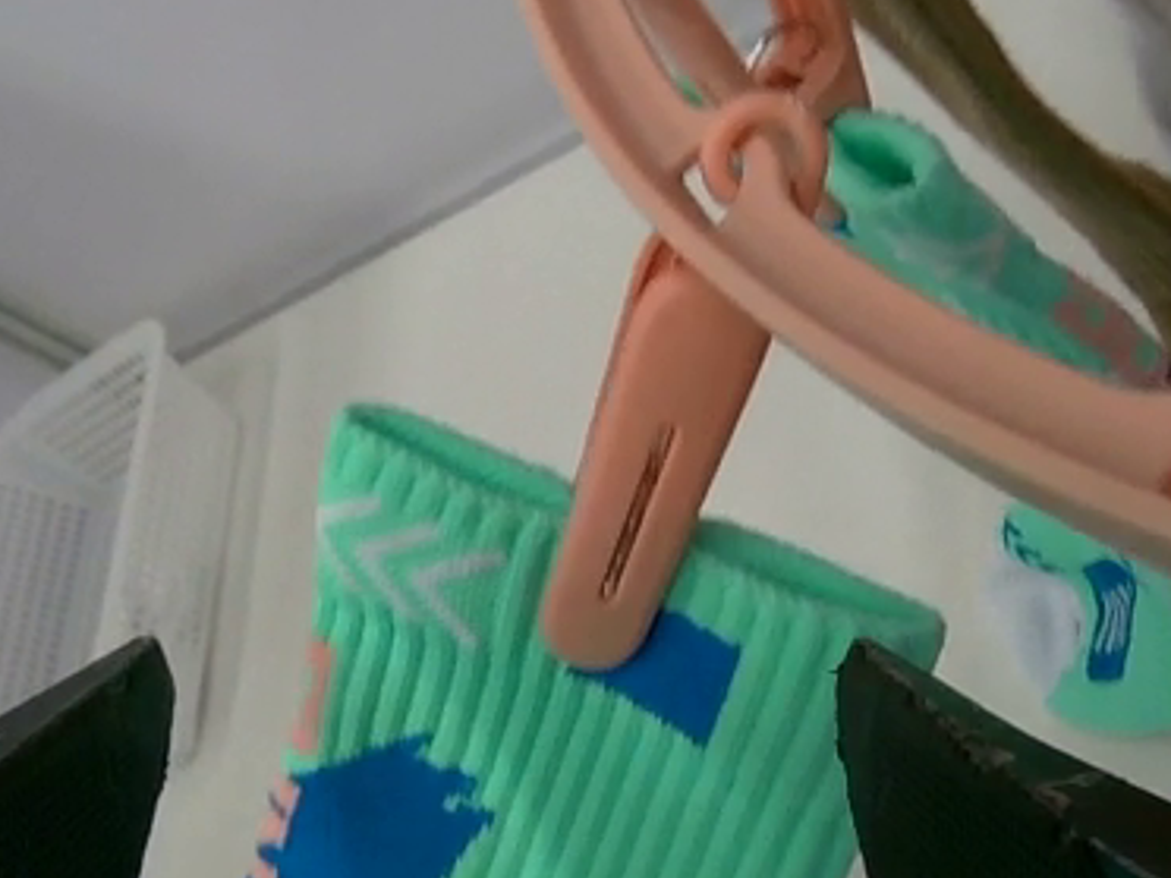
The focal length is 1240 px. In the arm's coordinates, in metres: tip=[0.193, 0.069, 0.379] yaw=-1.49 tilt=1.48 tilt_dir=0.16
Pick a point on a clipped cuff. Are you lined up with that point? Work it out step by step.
Clipped cuff: at (439, 517)
Spot straight below the gripper: (638, 732)
Offset right in the picture ≈ -0.009 m
Offset up in the picture ≈ 0.023 m
Picture right, in the arm's axes = (cos(yaw), sin(yaw)) = (cos(-1.49), sin(-1.49)) = (0.081, -0.997)
Picture up, in the arm's axes = (-sin(yaw), cos(yaw)) = (0.997, 0.081)
Move = offset right × picture right + offset up × picture up = -0.009 × (0.081, -0.997) + 0.023 × (0.997, 0.081) = (0.022, 0.011) m
Goal = tip + move = (0.193, 0.069) + (0.022, 0.011) = (0.215, 0.080) m
Length of the move = √(0.022² + 0.011²) = 0.025 m
Lined up (within 0.02 m)? 0.025 ≥ 0.02, so no
